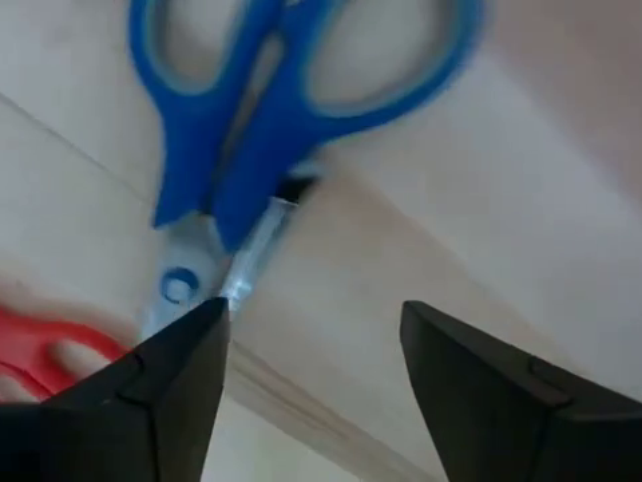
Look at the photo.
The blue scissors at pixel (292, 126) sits 1.9 inches from the gripper's fingertips.
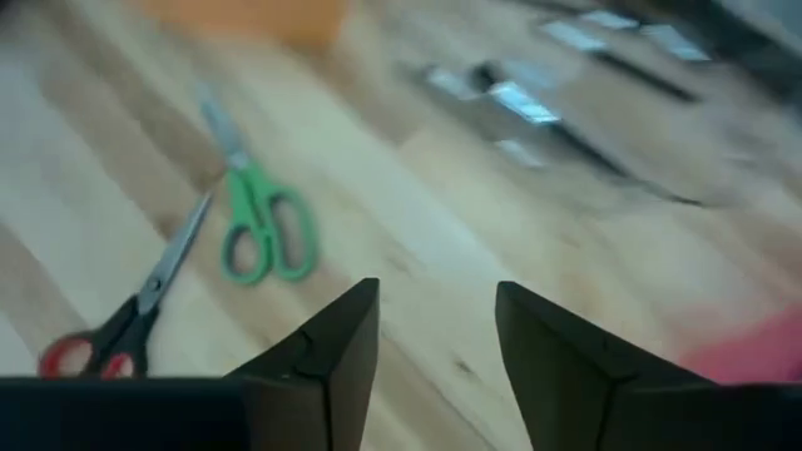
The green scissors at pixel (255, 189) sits 9.9 inches from the gripper's fingertips.
